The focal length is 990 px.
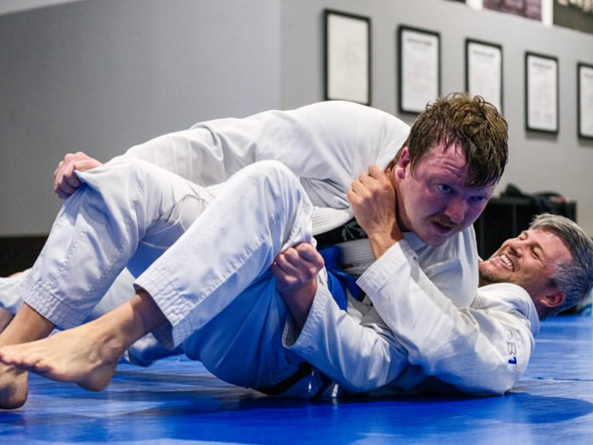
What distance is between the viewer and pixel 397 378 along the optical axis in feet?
7.54

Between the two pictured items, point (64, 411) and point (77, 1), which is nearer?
point (64, 411)

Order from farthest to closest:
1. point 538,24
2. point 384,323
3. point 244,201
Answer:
1. point 538,24
2. point 384,323
3. point 244,201

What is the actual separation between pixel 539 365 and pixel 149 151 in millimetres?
1598

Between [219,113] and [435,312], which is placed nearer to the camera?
[435,312]

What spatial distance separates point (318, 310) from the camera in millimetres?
2012

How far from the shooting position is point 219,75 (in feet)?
21.6

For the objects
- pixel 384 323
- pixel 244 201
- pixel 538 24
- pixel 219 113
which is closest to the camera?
pixel 244 201

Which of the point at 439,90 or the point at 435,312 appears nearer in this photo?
the point at 435,312

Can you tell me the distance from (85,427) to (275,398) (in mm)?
610

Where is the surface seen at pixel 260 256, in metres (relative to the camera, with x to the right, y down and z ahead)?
(-0.07, 0.06, 1.85)

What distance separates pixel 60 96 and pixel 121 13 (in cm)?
89

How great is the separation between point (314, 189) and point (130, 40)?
16.4 ft

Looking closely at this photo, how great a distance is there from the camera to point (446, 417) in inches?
76.6

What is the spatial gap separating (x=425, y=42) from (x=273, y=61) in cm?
156

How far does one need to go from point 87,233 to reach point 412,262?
0.71 meters

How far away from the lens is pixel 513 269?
2.61 metres

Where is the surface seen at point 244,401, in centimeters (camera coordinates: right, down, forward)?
(-11, 40, 220)

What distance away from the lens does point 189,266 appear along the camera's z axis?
1.76 metres

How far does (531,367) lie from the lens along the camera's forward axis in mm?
3163

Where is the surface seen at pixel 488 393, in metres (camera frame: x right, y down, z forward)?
(0.45, 0.40, 2.31)

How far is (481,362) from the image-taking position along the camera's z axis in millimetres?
2185

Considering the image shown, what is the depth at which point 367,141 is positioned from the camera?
7.72ft
